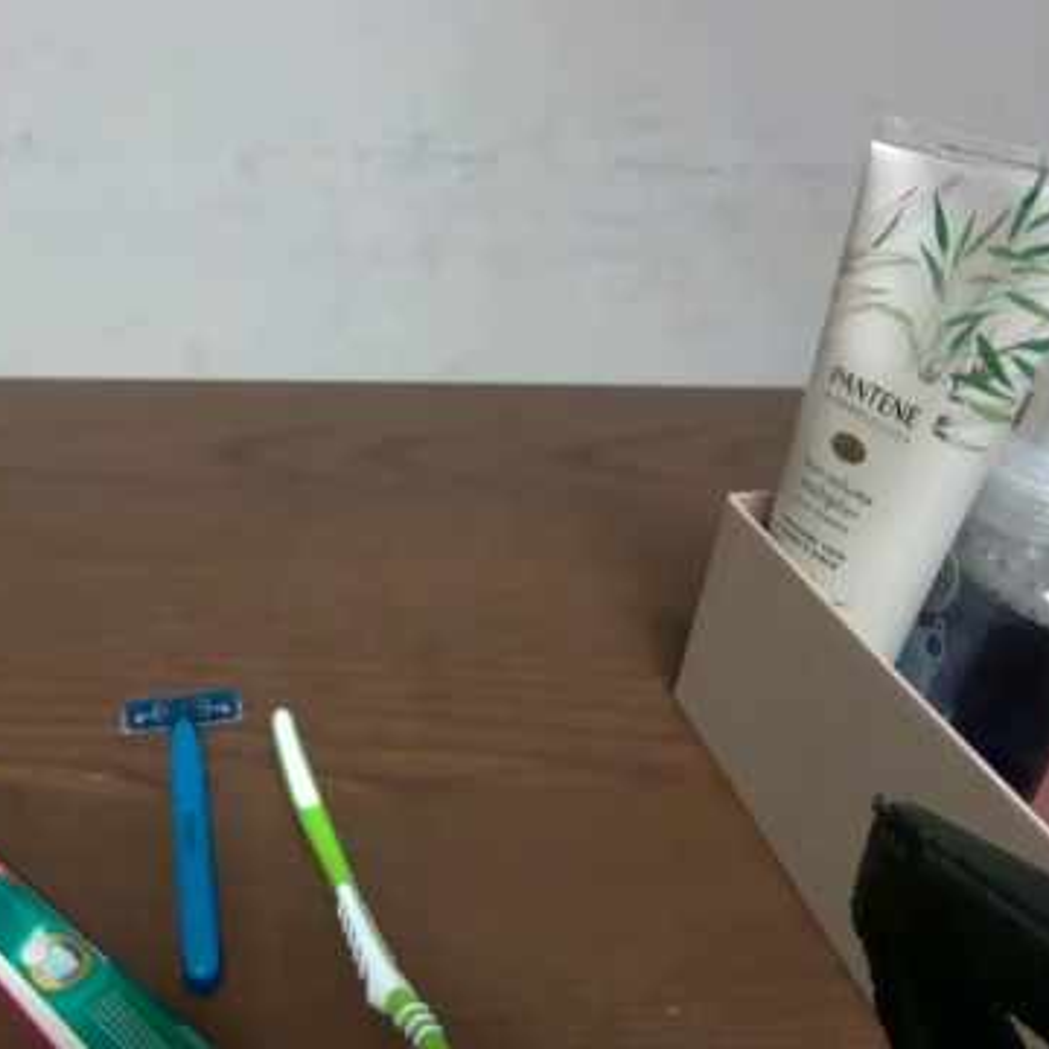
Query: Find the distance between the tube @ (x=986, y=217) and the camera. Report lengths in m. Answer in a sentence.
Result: The camera is separated from the tube @ (x=986, y=217) by 0.234 m.
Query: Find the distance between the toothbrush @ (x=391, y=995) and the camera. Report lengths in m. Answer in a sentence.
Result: The camera is separated from the toothbrush @ (x=391, y=995) by 0.247 m.
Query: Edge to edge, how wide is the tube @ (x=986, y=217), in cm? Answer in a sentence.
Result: A grasp on the tube @ (x=986, y=217) requires a jaw opening of about 5.7 cm.
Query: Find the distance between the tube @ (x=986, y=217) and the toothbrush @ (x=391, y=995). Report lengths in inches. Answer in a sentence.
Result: The actual distance between the tube @ (x=986, y=217) and the toothbrush @ (x=391, y=995) is close to 9.8 in.
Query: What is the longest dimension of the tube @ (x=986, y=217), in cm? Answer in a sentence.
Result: The longest measurement of the tube @ (x=986, y=217) is around 12.4 cm.
